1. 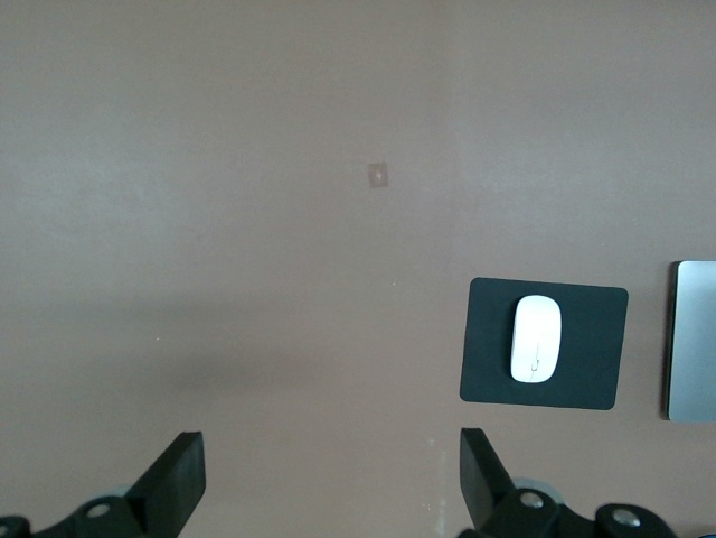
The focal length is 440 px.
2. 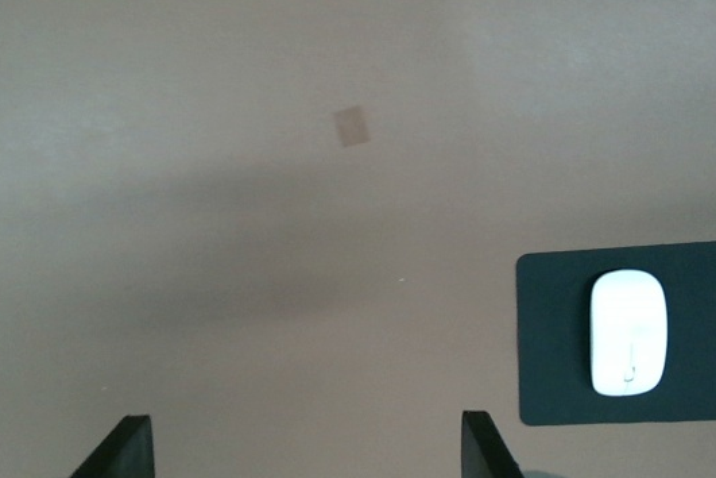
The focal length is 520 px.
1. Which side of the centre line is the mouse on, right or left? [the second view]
right
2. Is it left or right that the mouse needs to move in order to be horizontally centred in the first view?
left
